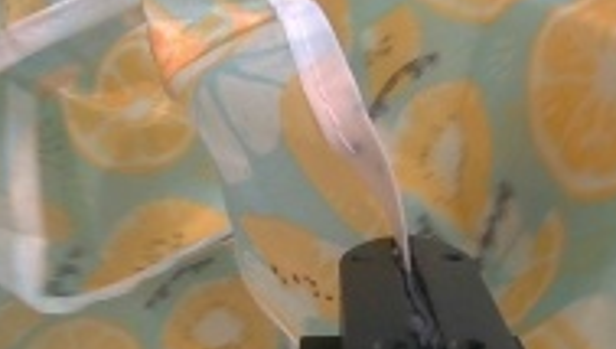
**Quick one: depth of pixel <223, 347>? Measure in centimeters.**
26.2 centimeters

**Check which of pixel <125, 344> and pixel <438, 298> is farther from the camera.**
pixel <125, 344>

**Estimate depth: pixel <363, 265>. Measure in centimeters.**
11.3 centimeters

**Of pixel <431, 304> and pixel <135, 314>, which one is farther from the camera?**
pixel <135, 314>

